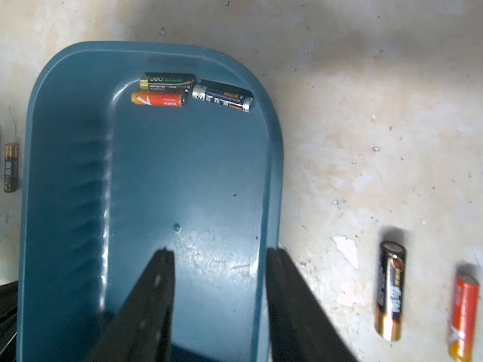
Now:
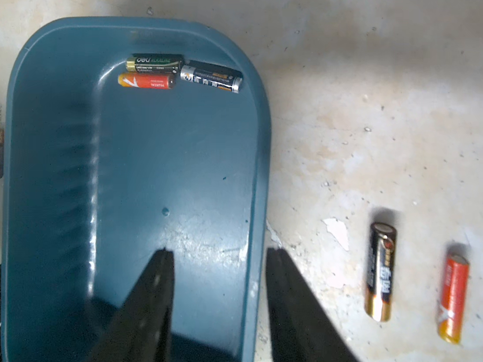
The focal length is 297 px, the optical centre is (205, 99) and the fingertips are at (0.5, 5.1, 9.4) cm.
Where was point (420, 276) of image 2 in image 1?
[430, 295]
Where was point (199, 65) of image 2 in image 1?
[211, 84]
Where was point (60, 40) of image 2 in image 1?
[78, 62]
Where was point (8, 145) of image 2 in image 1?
[27, 161]
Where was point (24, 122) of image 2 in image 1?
[42, 138]
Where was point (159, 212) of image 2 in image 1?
[170, 228]
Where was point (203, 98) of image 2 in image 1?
[214, 117]
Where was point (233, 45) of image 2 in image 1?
[243, 69]
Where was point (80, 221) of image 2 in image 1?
[93, 235]
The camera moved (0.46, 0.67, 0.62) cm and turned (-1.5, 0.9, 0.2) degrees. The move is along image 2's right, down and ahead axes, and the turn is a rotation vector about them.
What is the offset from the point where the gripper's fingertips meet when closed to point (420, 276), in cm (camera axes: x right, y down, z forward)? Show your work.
Match in image 1: (430, 295)
Lens distortion: small
Without the rotation = (430, 295) rotated by (1.5, -0.9, -0.2) degrees = (420, 281)
Shift in y = 281 - 276 = 5 px, too small to triangulate
Depth by eye ≈ 17.2 cm
Right of the camera ≈ 12.5 cm
Down from the camera ≈ 9.6 cm
Offset = (right, down, depth) - fingertips = (12.5, 9.6, 17.2) - (0.5, 5.1, 9.4) = (12.0, 4.5, 7.8) cm
Would closing now pinch that exact spot? no
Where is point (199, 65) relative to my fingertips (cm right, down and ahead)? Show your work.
Match in image 1: (211, 84)
Lens distortion: small
Without the rotation = (211, 84) rotated by (1.5, -0.9, -0.2) degrees = (206, 76)
Shift in y = 76 - 65 = 11 px
Pixels from centre = 76 - 99 = -23 px
Depth = (focal length · move down - pixels from centre · move ahead) / shift = (297 · 0.67 - (-23) · 0.62) / 11 = (198.99 - (-14.26)) / 11 = 213.25 / 11 = 19.4 cm
Right of the camera = (x - centre x) · depth / focal length = (199 - 205) · 19.4 / 297 = -0.4 cm
Down from the camera = (y - centre y) · depth / focal length = (65 - 99) · 19.4 / 297 = -2.2 cm
Offset = (right, down, depth) - fingertips = (-0.4, -2.2, 19.4) - (0.5, 5.1, 9.4) = (-0.9, -7.3, 10.0) cm
Would closing now pinch that exact spot? no
